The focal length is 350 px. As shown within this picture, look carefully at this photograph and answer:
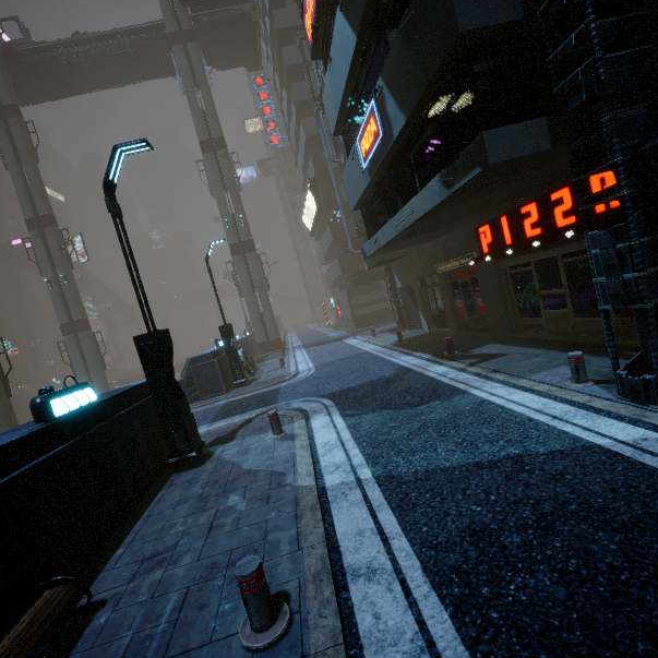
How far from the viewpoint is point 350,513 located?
4.35 m

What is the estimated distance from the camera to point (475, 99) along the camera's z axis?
5891 millimetres

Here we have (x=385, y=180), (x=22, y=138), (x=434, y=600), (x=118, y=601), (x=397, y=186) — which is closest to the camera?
(x=434, y=600)

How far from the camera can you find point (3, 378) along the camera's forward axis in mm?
19258

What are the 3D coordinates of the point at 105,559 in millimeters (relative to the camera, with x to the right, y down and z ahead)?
(-3124, 3214, 4748)

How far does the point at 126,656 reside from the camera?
3.08 metres

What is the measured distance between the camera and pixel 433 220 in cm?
1167

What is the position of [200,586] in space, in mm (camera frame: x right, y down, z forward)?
(-1409, 2815, 3731)

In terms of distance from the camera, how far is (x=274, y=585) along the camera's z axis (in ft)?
11.4

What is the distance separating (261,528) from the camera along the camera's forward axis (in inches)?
178

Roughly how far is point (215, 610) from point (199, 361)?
13.0 meters

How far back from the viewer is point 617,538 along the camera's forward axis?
119 inches

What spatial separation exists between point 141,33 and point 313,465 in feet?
134

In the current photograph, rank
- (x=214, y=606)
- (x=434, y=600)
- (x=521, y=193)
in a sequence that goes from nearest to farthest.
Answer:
(x=434, y=600) → (x=214, y=606) → (x=521, y=193)

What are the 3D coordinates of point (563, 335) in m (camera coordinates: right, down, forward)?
(6.31, 0.19, 9.52)

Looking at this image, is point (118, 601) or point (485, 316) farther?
point (485, 316)

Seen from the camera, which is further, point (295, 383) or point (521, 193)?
point (295, 383)

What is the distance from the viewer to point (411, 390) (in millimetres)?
8813

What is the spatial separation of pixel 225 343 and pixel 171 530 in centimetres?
1159

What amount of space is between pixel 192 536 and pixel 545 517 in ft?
14.3

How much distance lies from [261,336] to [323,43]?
72.5 feet

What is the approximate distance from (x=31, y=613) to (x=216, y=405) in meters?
10.3

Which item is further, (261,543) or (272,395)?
(272,395)
